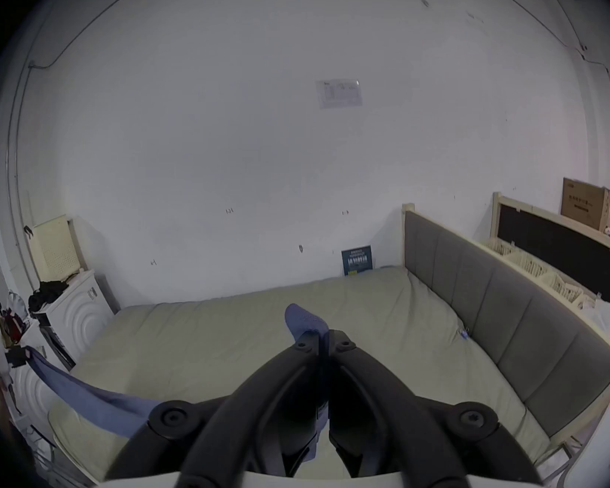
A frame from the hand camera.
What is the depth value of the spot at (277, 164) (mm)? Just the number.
1027

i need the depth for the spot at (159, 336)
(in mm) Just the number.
876

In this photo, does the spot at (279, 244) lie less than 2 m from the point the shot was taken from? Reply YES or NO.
YES.

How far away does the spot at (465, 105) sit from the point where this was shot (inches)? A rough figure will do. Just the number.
35

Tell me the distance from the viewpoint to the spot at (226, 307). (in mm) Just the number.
1068

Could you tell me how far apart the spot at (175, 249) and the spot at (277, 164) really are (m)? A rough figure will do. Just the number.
0.80

